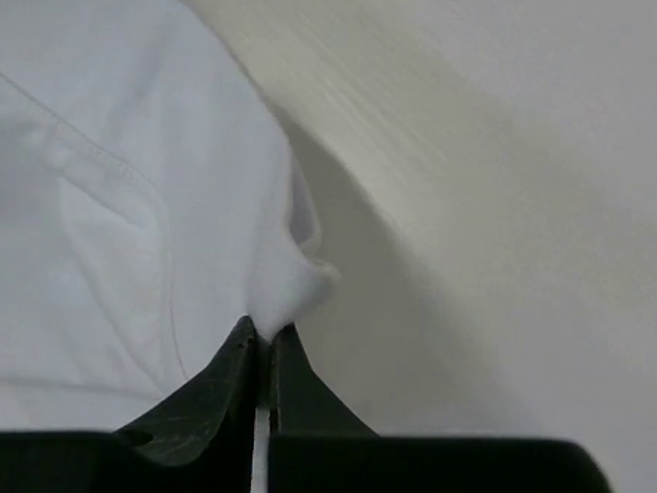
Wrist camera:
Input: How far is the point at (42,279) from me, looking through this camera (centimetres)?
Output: 35.9 centimetres
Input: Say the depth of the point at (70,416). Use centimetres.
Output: 35.6 centimetres
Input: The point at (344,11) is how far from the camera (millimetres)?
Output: 345 millimetres
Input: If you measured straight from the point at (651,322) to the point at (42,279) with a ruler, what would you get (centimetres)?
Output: 35.5 centimetres
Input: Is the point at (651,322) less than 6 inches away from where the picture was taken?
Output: no
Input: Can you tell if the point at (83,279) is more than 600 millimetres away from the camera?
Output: no
